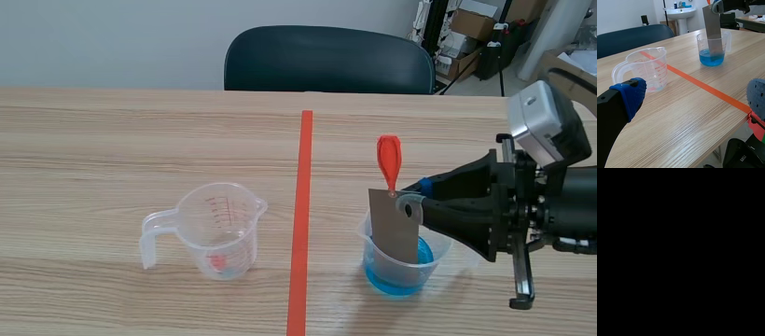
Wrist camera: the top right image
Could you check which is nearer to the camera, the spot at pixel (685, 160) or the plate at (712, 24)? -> the spot at pixel (685, 160)
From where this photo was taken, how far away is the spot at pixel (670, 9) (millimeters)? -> 2402 mm
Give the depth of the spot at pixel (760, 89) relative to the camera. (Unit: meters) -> 0.093 m
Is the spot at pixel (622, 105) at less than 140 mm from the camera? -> yes
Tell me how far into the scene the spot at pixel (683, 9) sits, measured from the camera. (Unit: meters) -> 2.330 m
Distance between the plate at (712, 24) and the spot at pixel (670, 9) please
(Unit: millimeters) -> 2353 mm
